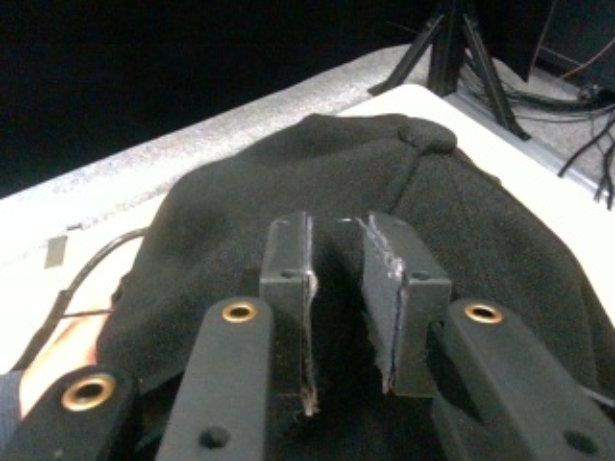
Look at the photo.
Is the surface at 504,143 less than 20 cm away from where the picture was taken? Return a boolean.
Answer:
false
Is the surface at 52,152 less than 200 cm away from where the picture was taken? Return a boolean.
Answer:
true
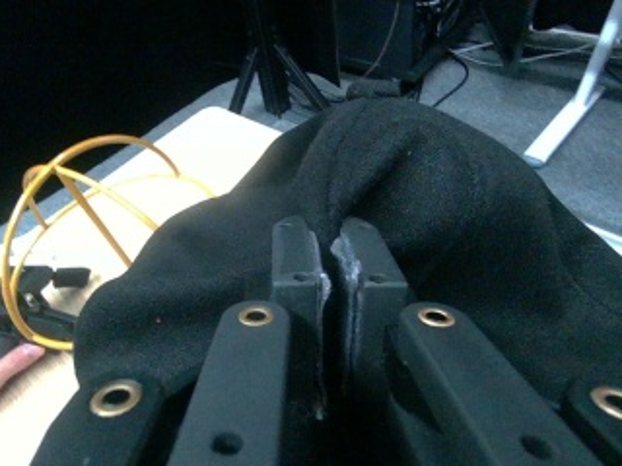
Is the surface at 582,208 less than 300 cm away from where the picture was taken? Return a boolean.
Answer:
true
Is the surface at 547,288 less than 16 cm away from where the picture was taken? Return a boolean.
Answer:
true
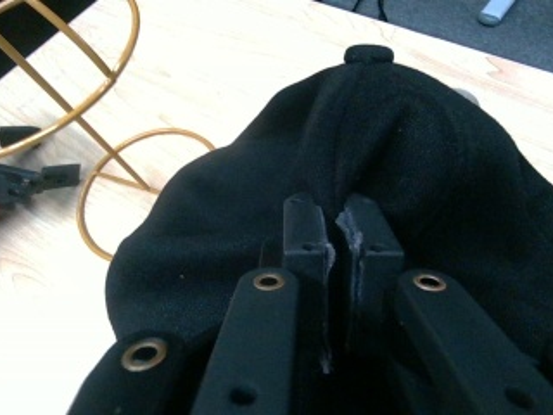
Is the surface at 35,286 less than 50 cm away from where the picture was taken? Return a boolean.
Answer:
true
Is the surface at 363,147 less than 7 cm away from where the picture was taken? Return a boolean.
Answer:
false
